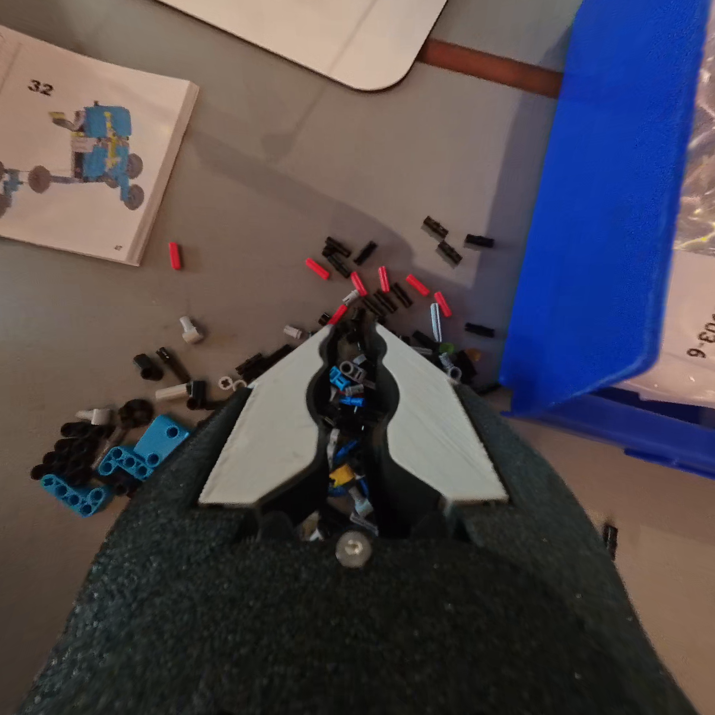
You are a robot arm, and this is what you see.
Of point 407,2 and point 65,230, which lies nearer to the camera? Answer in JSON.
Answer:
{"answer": "point 65,230"}
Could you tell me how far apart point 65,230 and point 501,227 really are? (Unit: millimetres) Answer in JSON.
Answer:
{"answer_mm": 260}
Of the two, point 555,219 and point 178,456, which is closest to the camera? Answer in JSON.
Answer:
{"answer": "point 178,456"}
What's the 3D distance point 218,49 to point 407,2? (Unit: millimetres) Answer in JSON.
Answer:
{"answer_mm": 131}
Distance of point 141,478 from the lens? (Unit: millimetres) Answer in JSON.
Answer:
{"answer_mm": 153}
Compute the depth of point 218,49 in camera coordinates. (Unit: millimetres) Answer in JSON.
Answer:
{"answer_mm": 199}
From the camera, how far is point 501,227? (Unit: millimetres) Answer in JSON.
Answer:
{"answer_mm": 186}
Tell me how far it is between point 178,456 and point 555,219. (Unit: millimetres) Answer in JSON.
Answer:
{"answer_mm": 185}
